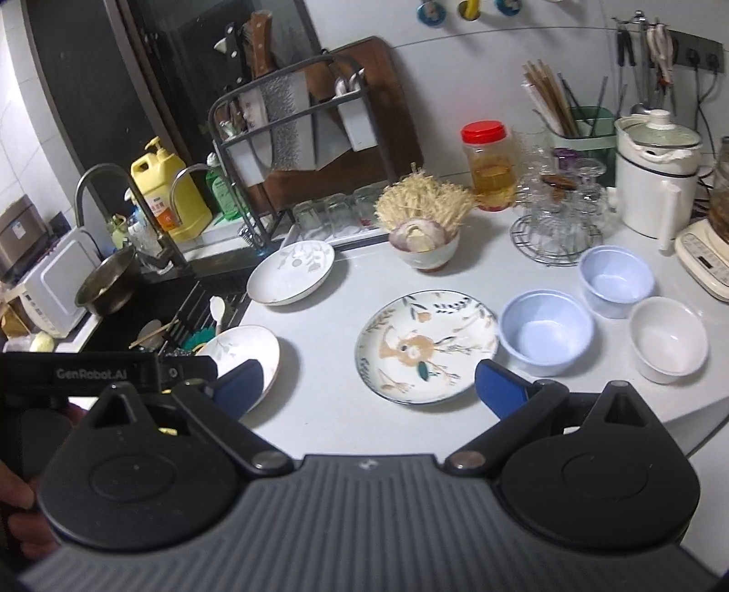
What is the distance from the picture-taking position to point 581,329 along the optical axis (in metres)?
0.356

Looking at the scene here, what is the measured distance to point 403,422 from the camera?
36.5 cm

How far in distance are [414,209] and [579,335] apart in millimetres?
320

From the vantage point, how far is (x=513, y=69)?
1.772ft

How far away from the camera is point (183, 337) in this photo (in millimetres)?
739

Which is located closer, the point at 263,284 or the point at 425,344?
the point at 425,344

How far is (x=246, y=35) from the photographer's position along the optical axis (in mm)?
427

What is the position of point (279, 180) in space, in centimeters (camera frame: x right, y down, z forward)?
(-19.3, -21.6, 69.1)

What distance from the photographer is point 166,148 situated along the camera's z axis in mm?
838

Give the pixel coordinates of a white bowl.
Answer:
(669, 337)

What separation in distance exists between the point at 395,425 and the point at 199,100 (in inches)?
38.96

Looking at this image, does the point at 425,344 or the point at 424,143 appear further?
the point at 424,143

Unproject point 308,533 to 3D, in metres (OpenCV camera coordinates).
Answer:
(-0.009, 0.037, 0.038)

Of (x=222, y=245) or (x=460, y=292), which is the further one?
(x=222, y=245)

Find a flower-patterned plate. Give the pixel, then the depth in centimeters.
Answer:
(426,346), 43.1 centimeters

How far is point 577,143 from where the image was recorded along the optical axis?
50.9 cm

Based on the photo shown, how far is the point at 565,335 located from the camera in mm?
383

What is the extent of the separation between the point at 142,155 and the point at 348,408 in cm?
105.1

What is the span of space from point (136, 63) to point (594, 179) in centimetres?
118.1
